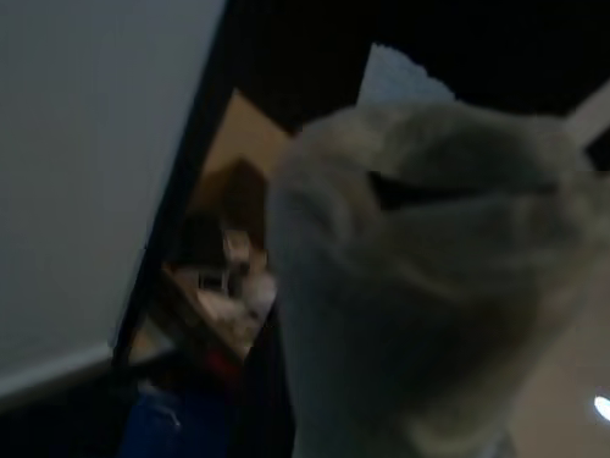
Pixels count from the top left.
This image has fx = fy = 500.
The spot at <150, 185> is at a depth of 412 millimetres.
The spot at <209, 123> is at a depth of 364 millimetres.
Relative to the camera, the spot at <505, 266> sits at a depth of 78 millimetres.
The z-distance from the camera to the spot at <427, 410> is 91 millimetres.
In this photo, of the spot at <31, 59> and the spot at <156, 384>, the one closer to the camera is the spot at <31, 59>.
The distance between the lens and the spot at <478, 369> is 85 millimetres.
